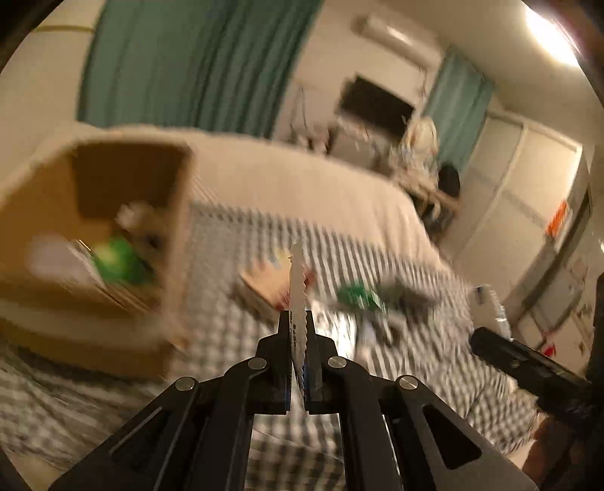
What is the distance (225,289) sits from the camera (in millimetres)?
301

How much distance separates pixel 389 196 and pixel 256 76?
6.698ft

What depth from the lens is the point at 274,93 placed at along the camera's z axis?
6.206 ft

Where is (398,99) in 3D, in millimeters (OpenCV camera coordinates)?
(1096, -1655, 1834)

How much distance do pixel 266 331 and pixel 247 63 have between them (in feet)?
8.17

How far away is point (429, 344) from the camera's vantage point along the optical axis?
1.118 feet

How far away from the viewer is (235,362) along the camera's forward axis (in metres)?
0.23

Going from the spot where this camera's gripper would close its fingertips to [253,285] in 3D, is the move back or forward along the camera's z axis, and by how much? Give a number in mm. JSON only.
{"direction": "forward", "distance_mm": 155}

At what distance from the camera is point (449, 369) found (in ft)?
0.98

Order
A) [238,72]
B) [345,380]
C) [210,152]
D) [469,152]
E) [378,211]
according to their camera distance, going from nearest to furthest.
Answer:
[345,380] → [210,152] → [378,211] → [238,72] → [469,152]

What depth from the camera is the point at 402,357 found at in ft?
0.99

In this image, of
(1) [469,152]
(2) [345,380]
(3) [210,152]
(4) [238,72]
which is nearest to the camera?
(2) [345,380]

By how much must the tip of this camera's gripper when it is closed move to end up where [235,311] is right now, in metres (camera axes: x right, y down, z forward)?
(-0.072, 0.032, 0.149)

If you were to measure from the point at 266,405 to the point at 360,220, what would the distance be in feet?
1.78

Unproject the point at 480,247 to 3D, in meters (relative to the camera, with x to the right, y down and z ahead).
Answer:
(1.987, -0.108, 1.879)

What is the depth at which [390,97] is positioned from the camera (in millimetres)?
1831

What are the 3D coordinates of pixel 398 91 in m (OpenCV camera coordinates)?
(1.111, -1.749, 1.796)

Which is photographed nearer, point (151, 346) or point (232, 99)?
point (151, 346)

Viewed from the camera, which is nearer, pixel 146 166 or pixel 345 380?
pixel 345 380

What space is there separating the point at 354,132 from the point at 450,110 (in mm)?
1356

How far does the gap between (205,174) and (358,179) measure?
453 mm

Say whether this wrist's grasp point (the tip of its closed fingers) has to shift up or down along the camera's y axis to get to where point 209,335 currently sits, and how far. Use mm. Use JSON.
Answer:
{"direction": "down", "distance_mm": 53}

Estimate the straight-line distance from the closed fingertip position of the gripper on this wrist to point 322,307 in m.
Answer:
0.22

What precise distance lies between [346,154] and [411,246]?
162.6cm

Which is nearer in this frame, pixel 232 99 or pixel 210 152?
pixel 210 152

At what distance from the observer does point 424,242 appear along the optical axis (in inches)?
24.59

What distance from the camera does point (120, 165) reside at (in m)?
0.27
